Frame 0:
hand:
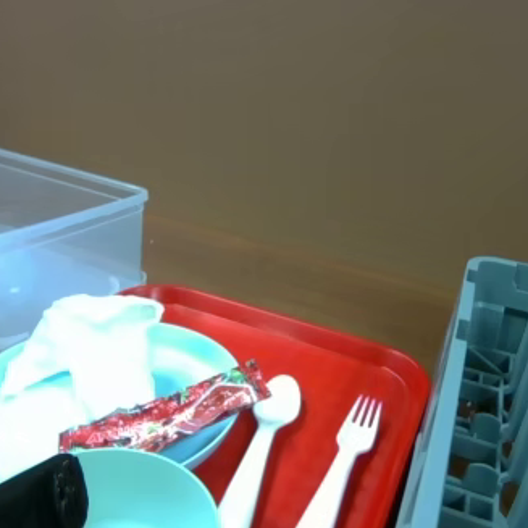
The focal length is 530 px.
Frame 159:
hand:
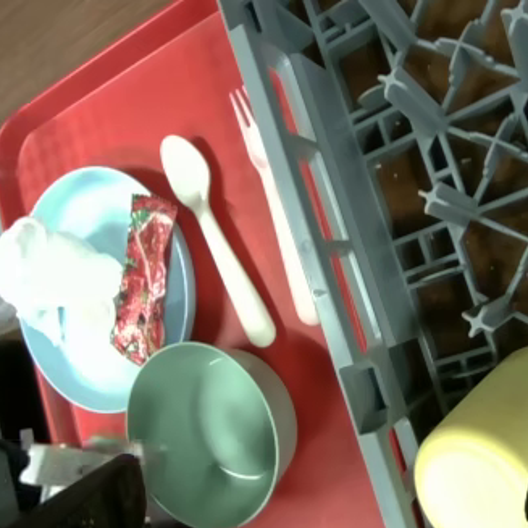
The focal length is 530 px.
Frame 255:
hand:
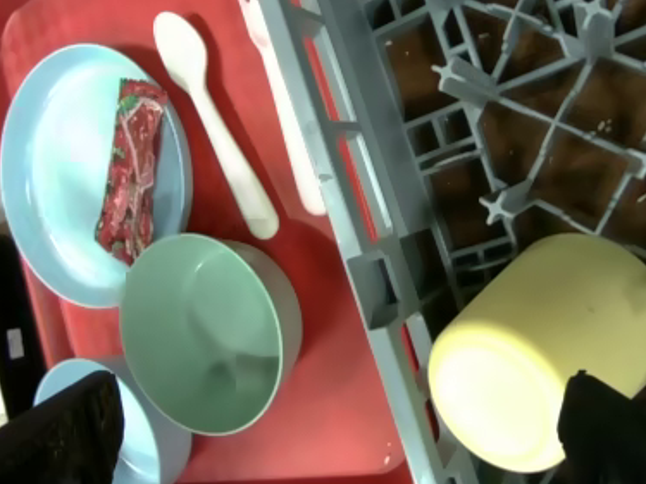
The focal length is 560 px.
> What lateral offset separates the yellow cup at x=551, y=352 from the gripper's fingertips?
70 millimetres to the right
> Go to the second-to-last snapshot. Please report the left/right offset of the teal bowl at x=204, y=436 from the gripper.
96 millimetres to the left
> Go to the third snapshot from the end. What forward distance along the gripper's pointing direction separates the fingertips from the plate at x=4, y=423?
202 millimetres
